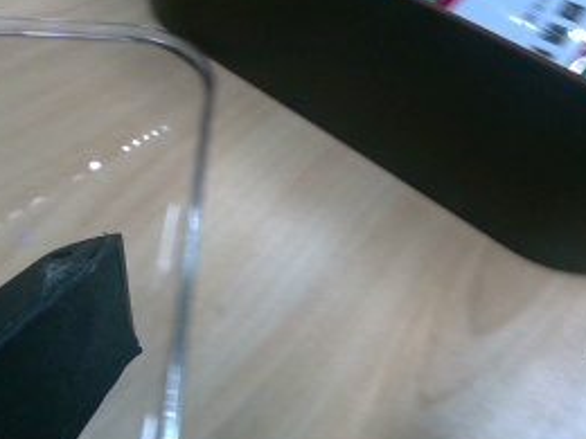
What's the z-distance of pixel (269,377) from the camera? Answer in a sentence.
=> In this image, the depth of pixel (269,377) is roughly 13.1 cm.
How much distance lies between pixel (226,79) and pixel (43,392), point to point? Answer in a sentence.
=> A string stretched from pixel (226,79) to pixel (43,392) would measure 16.3 cm.
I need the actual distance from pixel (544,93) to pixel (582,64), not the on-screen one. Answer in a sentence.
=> The distance separating pixel (544,93) and pixel (582,64) is roughly 3.2 cm.
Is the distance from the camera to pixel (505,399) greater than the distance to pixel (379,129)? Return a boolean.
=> false
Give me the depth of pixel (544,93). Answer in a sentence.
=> The distance from the camera to pixel (544,93) is 12.1 cm.
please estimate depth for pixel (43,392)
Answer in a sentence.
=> Pixel (43,392) appears at a camera distance of 6.4 cm.
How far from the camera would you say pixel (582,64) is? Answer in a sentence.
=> Pixel (582,64) appears at a camera distance of 14.0 cm.
